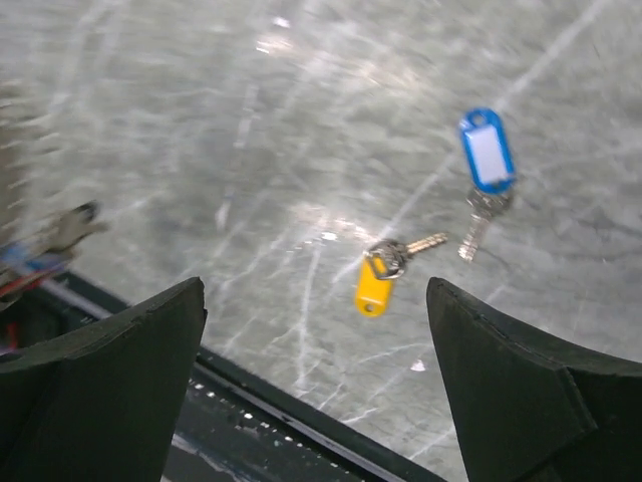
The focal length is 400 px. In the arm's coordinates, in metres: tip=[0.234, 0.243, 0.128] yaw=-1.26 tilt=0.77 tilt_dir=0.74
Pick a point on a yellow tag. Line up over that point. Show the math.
Yellow tag: at (373, 291)
Going straight down, the gripper lands at: (390, 236)
Gap right in the picture ~ -0.009 m
Gap up in the picture ~ -0.039 m
Picture right, in the arm's axes = (cos(yaw), sin(yaw)) = (cos(-1.26), sin(-1.26)) = (0.306, -0.952)
Picture up, in the arm's axes = (-sin(yaw), cos(yaw)) = (0.952, 0.306)
Move = gap right * picture right + gap up * picture up = -0.009 * (0.306, -0.952) + (-0.039) * (0.952, 0.306) = (-0.040, -0.003) m
New position = tip + move = (0.234, 0.243) + (-0.040, -0.003) = (0.194, 0.240) m
Length of the move = sqrt((-0.040)**2 + (-0.003)**2) = 0.040 m
Lined up before moving (within 0.02 m)? 0.040 >= 0.02, so no
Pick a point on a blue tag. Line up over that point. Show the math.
Blue tag: at (485, 141)
Going straight down, the gripper lands at: (390, 236)
Gap right in the picture ~ 0.053 m
Gap up in the picture ~ 0.058 m
Picture right, in the arm's axes = (cos(yaw), sin(yaw)) = (cos(-1.26), sin(-1.26)) = (0.306, -0.952)
Picture up, in the arm's axes = (-sin(yaw), cos(yaw)) = (0.952, 0.306)
Move = gap right * picture right + gap up * picture up = 0.053 * (0.306, -0.952) + 0.058 * (0.952, 0.306) = (0.071, -0.033) m
New position = tip + move = (0.234, 0.243) + (0.071, -0.033) = (0.305, 0.210) m
Length of the move = sqrt(0.071**2 + (-0.033)**2) = 0.078 m
Lined up before moving (within 0.02 m)? 0.078 >= 0.02, so no
